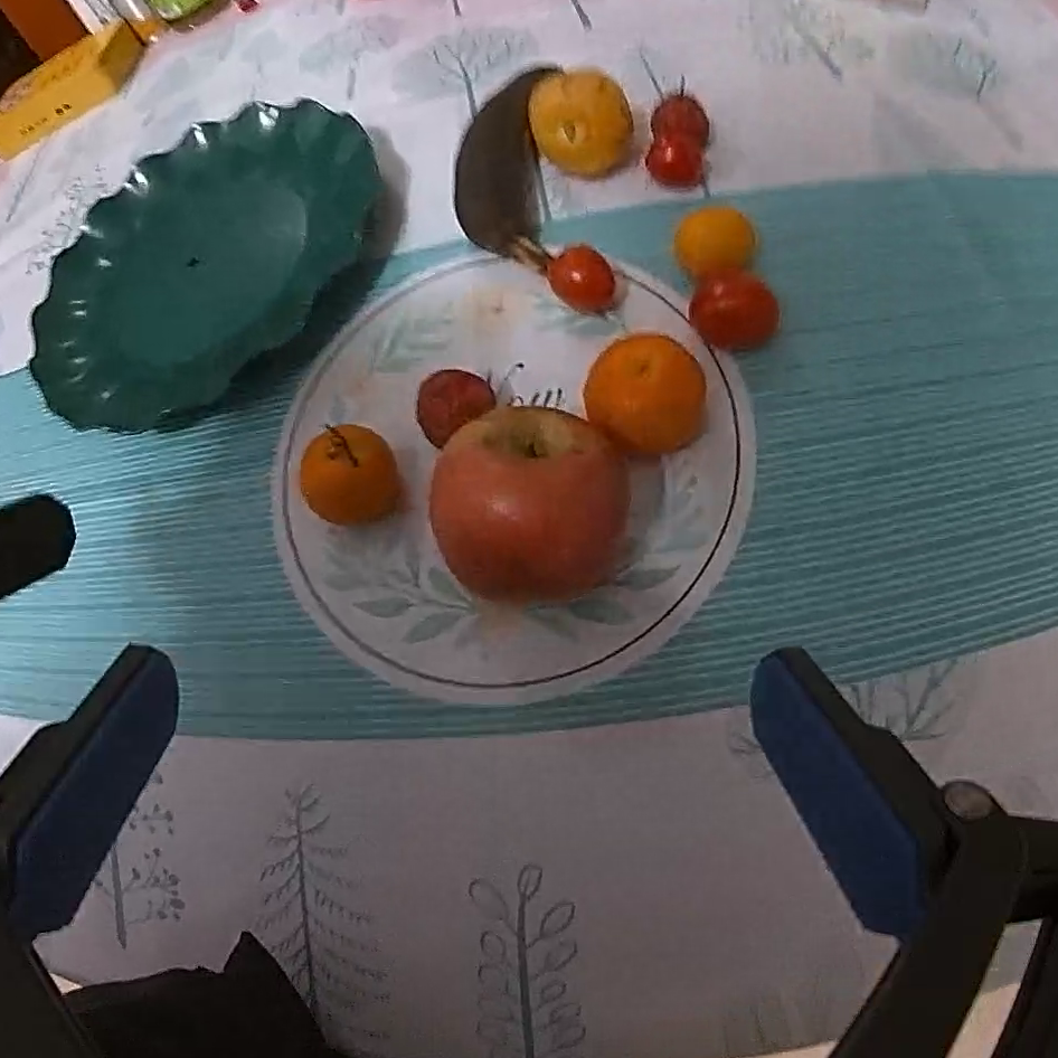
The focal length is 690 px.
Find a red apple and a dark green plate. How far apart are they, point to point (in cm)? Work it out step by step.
Red apple: at (527, 487), depth: about 21.0 cm
Dark green plate: at (204, 265), depth: about 37.0 cm
Offset across the image: about 21.0 cm
Depth offset = 37.0 - 21.0 = 16.0 cm
Distance = sqrt(offset across the image^2 + depth offset^2) = sqrt(21.0^2 + 16.0^2) = 26.4 cm
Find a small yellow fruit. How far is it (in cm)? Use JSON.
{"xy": [714, 239], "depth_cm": 26.3}
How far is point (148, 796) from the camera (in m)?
0.251
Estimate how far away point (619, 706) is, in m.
0.223
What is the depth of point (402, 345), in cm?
31.3
